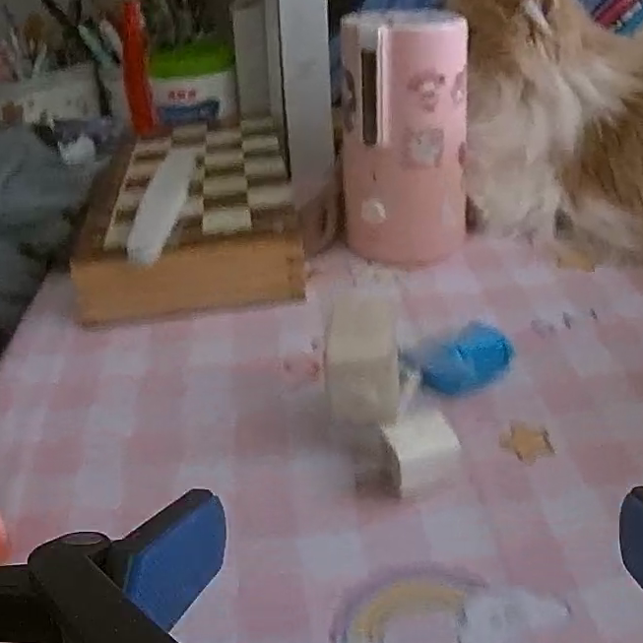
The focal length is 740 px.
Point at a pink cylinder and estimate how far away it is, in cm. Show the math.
Pixel: (408, 133)
Opposite edges: (341, 139), (466, 139)
Apparent size = 466 - 341 = 125 px
Actual size ≈ 8.1 cm
Distance = focal length × actual size / apparent size = 740 × 8.1 / 125 = 48.0 cm
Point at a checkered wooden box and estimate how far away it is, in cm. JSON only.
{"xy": [194, 224], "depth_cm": 43.9}
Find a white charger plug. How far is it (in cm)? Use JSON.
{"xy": [411, 456], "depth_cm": 29.8}
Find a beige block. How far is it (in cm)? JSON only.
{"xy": [362, 359], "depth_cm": 30.6}
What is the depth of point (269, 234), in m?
0.432
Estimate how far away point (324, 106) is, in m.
0.594
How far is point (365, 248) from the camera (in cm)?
49.5
